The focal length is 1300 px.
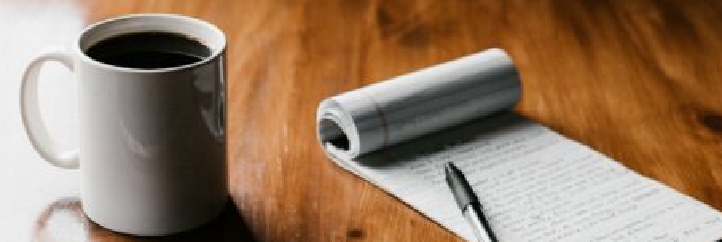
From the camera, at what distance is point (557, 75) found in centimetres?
105

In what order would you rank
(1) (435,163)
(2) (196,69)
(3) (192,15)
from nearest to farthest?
(2) (196,69), (1) (435,163), (3) (192,15)

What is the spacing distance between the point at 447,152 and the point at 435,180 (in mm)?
51

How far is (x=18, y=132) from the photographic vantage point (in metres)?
0.91

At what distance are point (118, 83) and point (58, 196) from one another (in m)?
0.14

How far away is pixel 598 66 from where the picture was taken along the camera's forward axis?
1.07m

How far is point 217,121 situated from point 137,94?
0.06 metres

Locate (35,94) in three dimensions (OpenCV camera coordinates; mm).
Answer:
(-202, -16, 806)

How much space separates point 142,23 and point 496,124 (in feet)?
0.97

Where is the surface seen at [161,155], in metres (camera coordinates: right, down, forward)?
(-0.12, 0.02, 0.75)

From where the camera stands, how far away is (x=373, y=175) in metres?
0.86

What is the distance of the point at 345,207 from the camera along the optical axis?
2.72ft

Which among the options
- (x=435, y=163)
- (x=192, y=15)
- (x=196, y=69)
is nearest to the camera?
(x=196, y=69)

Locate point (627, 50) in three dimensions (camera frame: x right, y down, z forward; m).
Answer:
(0.22, -0.06, 1.10)

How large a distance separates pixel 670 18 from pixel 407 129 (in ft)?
1.22

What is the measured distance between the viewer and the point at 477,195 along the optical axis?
842 mm

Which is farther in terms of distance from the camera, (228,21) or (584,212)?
(228,21)

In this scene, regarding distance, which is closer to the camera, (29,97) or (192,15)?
(29,97)

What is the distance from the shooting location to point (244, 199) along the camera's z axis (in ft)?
2.74

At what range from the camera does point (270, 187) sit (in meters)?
0.85

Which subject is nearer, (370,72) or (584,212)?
(584,212)

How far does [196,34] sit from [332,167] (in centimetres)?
15

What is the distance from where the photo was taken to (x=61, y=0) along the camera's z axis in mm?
1169
